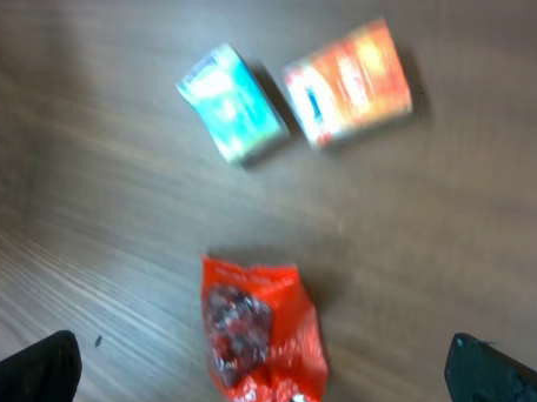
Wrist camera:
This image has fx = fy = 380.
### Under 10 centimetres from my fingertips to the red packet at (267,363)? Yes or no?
no

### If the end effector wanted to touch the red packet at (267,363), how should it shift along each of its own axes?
0.3 centimetres to the right / 14.8 centimetres down / 13.6 centimetres forward

